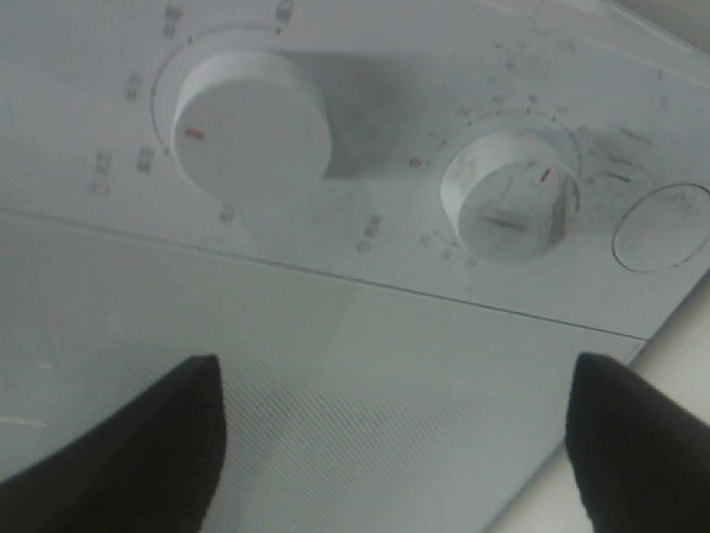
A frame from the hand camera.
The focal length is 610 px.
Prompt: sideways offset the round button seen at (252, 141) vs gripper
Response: left: 3.2 centimeters

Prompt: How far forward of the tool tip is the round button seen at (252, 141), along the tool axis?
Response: 4.3 centimeters

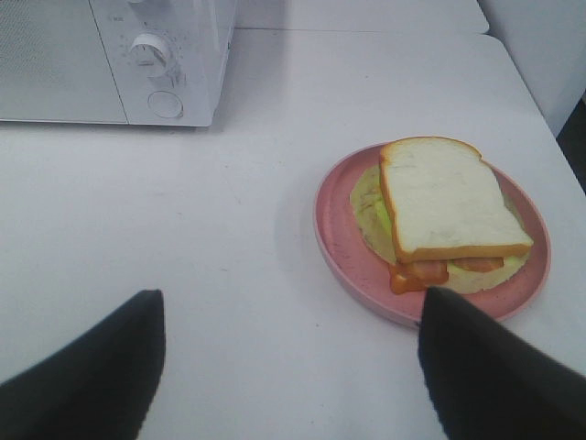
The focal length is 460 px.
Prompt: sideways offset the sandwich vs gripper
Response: right: 12.7 centimeters

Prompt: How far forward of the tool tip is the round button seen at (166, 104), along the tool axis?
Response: 40.0 centimeters

